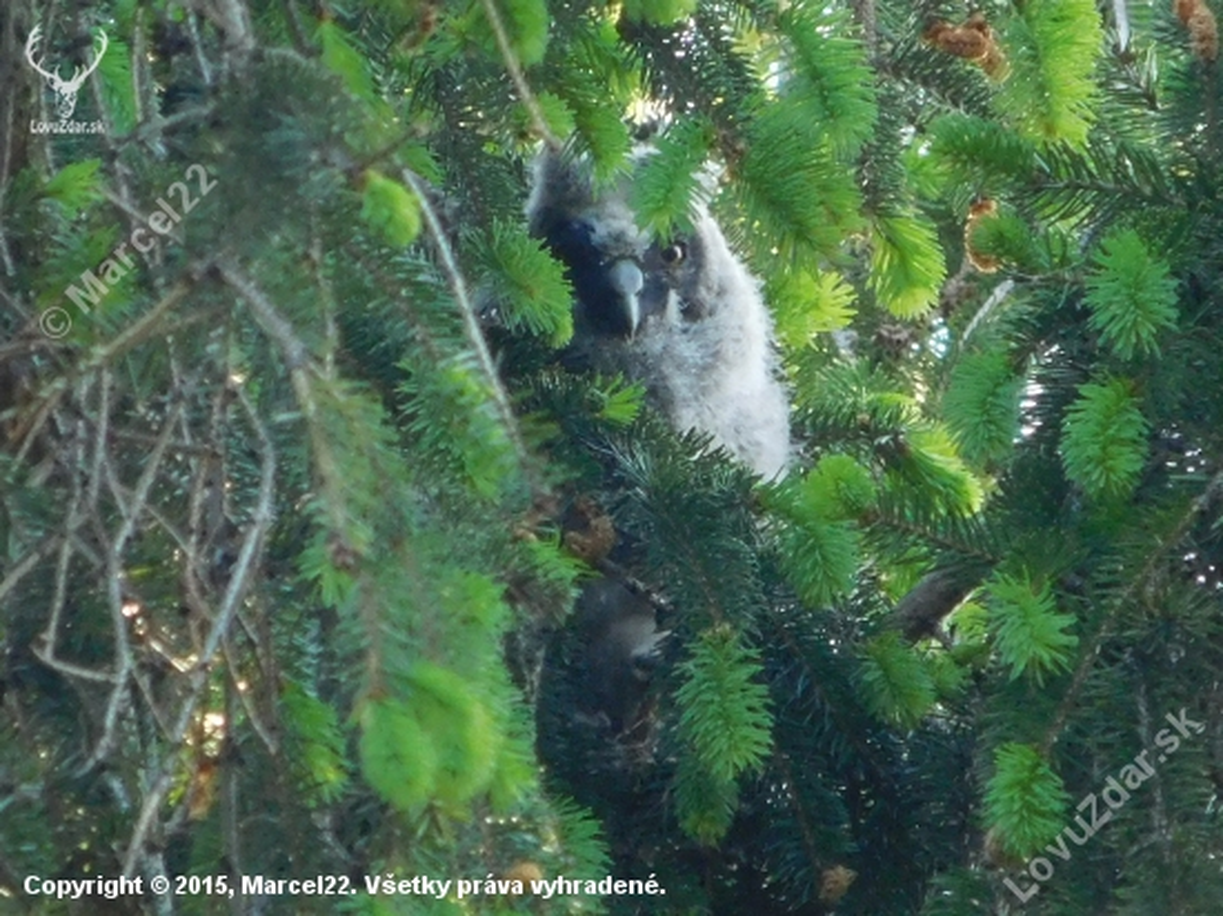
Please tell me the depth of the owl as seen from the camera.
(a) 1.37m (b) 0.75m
a
